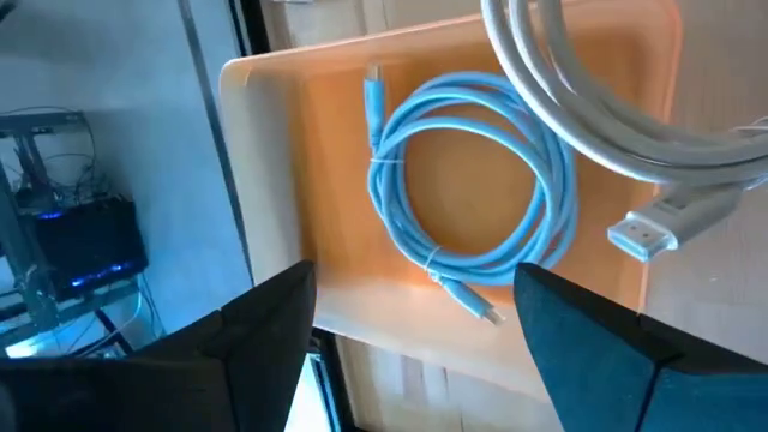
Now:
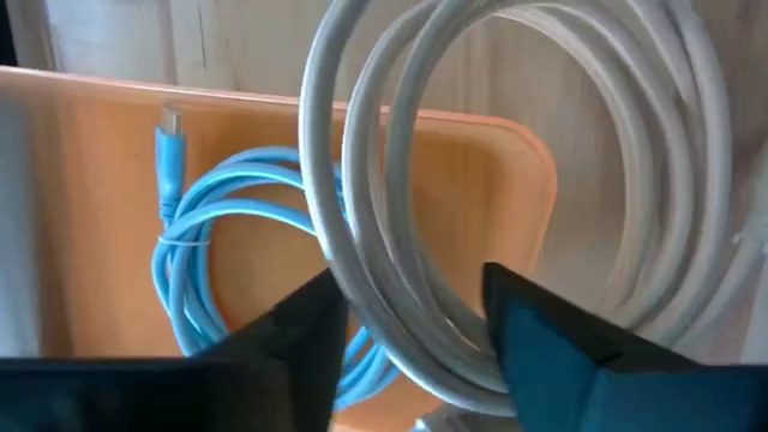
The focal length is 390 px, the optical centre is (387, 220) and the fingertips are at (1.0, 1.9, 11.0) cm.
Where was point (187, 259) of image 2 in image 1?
[391, 175]
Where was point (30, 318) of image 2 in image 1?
[293, 227]
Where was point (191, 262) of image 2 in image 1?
[393, 177]
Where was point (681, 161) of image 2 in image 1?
out of view
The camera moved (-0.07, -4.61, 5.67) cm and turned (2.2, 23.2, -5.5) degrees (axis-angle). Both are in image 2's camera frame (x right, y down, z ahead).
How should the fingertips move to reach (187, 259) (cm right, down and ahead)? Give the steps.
Same point in image 1: (391, 175)
Lens distortion: small
With the camera's turn undone = (391, 175) rotated by (-2.2, -23.2, 5.5) degrees = (229, 180)
Disparity in y = 180 - 259 = -79 px
Pixels from centre = 180 - 220 = -40 px
Depth = (focal length * move down - pixels from centre * move ahead) / disparity = (390 * (-4.61) - (-40) * 5.67) / (-79) = (-1797.9 - (-226.8)) / (-79) = -1571.1 / (-79) = 19.9 cm
Right of the camera = (x - centre x) * depth / focal length = (187 - 387) * 19.9 / 390 = -10.2 cm
Down from the camera = (y - centre y) * depth / focal length = (259 - 220) * 19.9 / 390 = 2.0 cm
From the fingertips = (right, down, depth) - fingertips = (-10.2, 2.0, 19.9) - (1.0, 1.9, 11.0) = (-11.2, 0.1, 8.9) cm
Would the fingertips close on that exact spot? no
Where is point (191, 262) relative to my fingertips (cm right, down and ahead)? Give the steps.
Same point in image 1: (393, 177)
Lens distortion: small
With the camera's turn undone = (393, 177) rotated by (-2.2, -23.2, 5.5) degrees = (231, 182)
Disparity in y = 182 - 262 = -80 px
Pixels from centre = 182 - 220 = -38 px
Depth = (focal length * move down - pixels from centre * move ahead) / disparity = (390 * (-4.61) - (-38) * 5.67) / (-80) = (-1797.9 - (-215.46)) / (-80) = -1582.44 / (-80) = 19.8 cm
Right of the camera = (x - centre x) * depth / focal length = (191 - 387) * 19.8 / 390 = -10.0 cm
Down from the camera = (y - centre y) * depth / focal length = (262 - 220) * 19.8 / 390 = 2.1 cm
From the fingertips = (right, down, depth) - fingertips = (-10.0, 2.1, 19.8) - (1.0, 1.9, 11.0) = (-11.0, 0.2, 8.8) cm
Would the fingertips close on that exact spot? no
